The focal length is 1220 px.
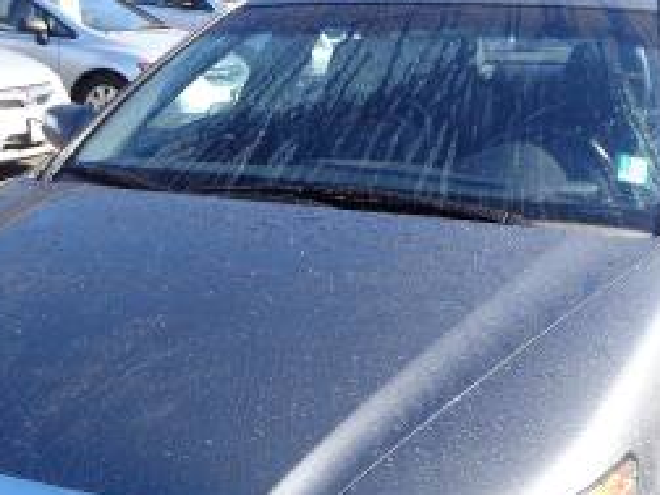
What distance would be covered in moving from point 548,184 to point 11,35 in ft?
25.2

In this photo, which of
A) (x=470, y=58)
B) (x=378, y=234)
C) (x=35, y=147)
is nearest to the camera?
(x=378, y=234)

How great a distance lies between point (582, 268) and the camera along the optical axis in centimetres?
253

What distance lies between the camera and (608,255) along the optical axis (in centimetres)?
260

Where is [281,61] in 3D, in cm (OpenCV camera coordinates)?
(-14, -50, 341)

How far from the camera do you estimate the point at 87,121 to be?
356 cm

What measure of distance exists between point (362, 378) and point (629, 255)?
792mm

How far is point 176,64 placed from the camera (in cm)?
357

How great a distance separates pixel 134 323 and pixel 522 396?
72 centimetres

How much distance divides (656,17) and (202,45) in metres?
1.23

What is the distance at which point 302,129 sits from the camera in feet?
10.4

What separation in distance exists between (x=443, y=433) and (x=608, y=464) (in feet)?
0.87

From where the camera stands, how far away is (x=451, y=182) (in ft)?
9.64

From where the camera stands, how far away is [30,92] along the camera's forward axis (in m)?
8.09

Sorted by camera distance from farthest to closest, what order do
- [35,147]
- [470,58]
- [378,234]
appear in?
1. [35,147]
2. [470,58]
3. [378,234]

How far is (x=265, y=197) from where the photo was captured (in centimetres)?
294

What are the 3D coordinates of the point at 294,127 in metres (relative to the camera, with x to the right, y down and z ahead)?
(-0.09, -0.30, 3.18)

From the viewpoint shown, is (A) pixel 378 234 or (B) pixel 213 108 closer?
(A) pixel 378 234

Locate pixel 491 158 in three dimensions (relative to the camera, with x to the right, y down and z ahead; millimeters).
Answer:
(372, -204, 2982)

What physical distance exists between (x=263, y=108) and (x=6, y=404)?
57.8 inches

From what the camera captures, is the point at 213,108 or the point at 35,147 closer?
the point at 213,108

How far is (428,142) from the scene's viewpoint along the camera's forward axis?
3.05m
